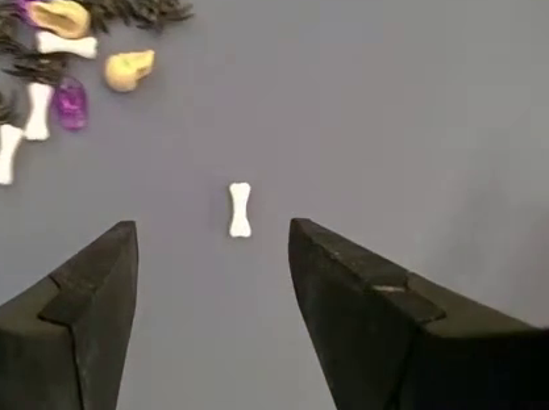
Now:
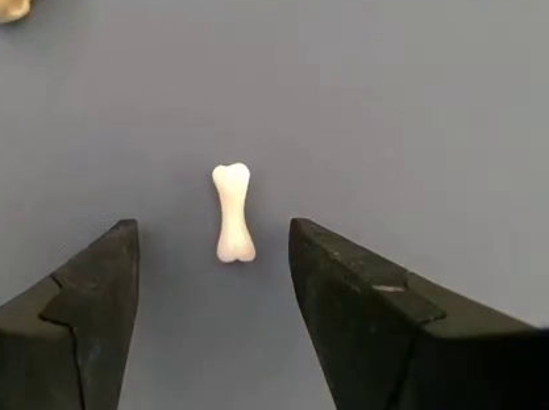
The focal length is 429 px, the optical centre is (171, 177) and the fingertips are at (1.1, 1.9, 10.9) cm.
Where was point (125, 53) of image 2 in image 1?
[187, 115]
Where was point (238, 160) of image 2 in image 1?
[245, 180]
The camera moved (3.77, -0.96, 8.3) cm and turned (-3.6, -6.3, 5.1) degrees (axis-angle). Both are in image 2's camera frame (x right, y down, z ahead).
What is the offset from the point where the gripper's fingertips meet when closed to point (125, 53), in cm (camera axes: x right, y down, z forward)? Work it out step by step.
Same point in image 1: (187, 115)
Lens distortion: small
Without the rotation = (187, 115) rotated by (3.6, 6.3, -5.1) degrees = (228, 83)
Parallax in x = 228 - 125 = 103 px
Pixels from centre = 228 - 171 = 57 px
Depth = (focal length * move right - pixels from centre * move ahead) / parallax = (429 * 3.77 - 57 * 8.3) / 103 = (1617.33 - 473.1) / 103 = 1144.23 / 103 = 11.1 cm
Right of the camera = (x - centre x) * depth / focal length = (125 - 171) * 11.1 / 429 = -1.2 cm
Down from the camera = (y - centre y) * depth / focal length = (53 - 177) * 11.1 / 429 = -3.2 cm
Offset = (right, down, depth) - fingertips = (-1.2, -3.2, 11.1) - (1.1, 1.9, 10.9) = (-2.3, -5.1, 0.2) cm
Is that point where the fingertips would close? no
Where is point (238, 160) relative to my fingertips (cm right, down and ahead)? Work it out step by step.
Same point in image 1: (245, 180)
Lens distortion: small
Without the rotation = (245, 180) rotated by (3.6, 6.3, -5.1) degrees = (294, 144)
Parallax in x = 294 - 238 = 56 px
Pixels from centre = 294 - 171 = 123 px
Depth = (focal length * move right - pixels from centre * move ahead) / parallax = (429 * 3.77 - 123 * 8.3) / 56 = (1617.33 - 1020.9) / 56 = 596.43 / 56 = 10.7 cm
Right of the camera = (x - centre x) * depth / focal length = (238 - 171) * 10.7 / 429 = 1.7 cm
Down from the camera = (y - centre y) * depth / focal length = (160 - 177) * 10.7 / 429 = -0.4 cm
Offset = (right, down, depth) - fingertips = (1.7, -0.4, 10.7) - (1.1, 1.9, 10.9) = (0.6, -2.3, -0.2) cm
Is that point where the fingertips would close? no
